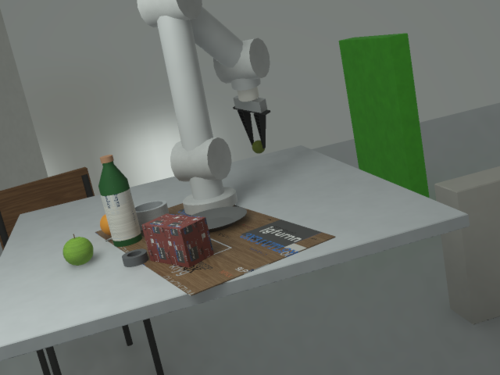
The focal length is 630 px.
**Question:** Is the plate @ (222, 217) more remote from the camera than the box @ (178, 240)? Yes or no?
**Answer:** Yes.

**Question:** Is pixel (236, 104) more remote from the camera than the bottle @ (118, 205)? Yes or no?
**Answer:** Yes.

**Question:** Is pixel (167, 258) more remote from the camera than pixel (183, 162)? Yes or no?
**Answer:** No.

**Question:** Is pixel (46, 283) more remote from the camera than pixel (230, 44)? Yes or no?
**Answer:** No.

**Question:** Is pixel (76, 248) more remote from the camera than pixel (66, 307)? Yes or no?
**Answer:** Yes.

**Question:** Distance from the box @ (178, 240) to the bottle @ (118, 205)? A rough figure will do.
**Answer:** ~0.3 meters.

